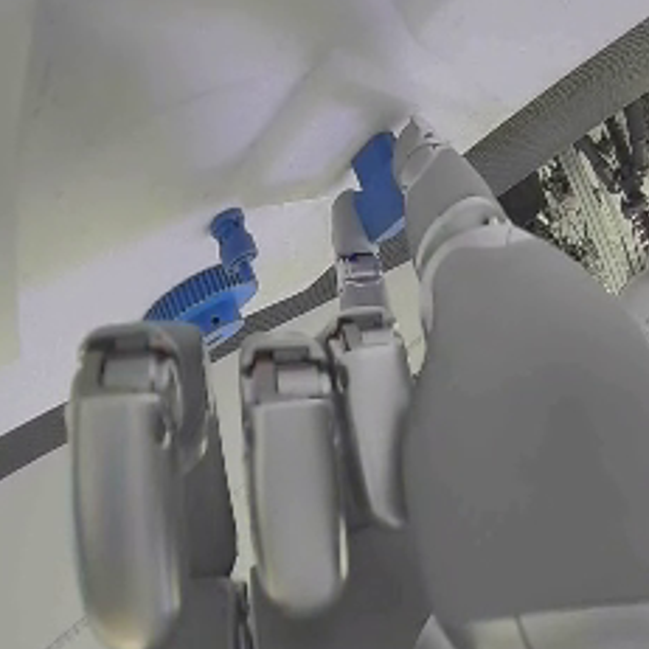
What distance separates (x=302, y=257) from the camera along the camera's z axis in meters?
0.241

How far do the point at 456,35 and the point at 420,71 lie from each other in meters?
0.016

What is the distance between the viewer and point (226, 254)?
0.137m

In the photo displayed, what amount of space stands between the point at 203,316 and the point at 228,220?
53 millimetres

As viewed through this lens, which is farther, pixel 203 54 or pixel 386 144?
pixel 386 144

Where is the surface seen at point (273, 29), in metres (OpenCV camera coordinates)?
(-0.013, -0.047, 0.070)

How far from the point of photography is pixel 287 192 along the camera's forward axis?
144 millimetres

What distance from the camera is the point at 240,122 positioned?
9.2 centimetres

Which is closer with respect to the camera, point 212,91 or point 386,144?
point 212,91

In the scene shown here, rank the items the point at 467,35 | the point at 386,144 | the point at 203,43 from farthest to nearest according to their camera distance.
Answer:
the point at 386,144
the point at 467,35
the point at 203,43

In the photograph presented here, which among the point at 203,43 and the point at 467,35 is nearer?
the point at 203,43

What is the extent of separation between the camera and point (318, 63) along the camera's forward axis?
3.35 inches

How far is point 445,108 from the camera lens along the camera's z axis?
0.444 ft

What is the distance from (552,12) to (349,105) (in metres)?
0.074

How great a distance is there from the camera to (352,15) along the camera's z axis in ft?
0.246

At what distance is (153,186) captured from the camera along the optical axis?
9.7cm

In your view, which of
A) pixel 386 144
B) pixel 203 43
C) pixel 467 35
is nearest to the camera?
pixel 203 43

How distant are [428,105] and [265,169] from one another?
6.2cm

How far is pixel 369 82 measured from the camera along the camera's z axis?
0.100m

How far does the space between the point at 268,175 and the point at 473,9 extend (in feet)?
0.248

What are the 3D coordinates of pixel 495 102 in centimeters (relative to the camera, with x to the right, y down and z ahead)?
(7.6, -8.4, 15.2)

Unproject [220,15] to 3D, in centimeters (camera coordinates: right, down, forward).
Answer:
(-2.2, -4.4, 6.2)

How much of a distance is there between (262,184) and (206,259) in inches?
1.86
